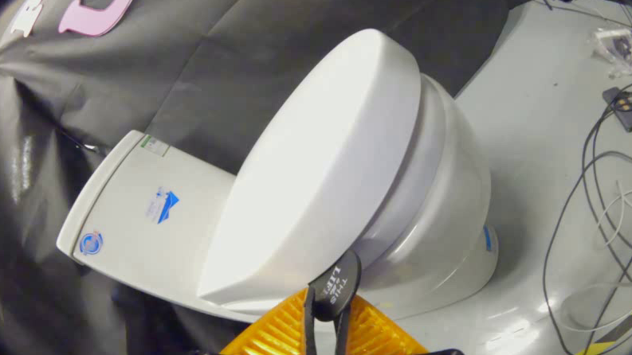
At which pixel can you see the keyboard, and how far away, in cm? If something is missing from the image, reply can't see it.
can't see it
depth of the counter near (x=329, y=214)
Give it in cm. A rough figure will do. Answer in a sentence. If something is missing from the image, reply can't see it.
can't see it
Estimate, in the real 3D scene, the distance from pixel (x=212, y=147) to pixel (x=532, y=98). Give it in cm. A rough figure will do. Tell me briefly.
Roughly 89cm in a straight line.
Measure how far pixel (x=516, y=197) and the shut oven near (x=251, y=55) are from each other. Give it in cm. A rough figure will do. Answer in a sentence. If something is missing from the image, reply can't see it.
can't see it
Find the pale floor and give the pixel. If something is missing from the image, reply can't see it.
(x=530, y=131)
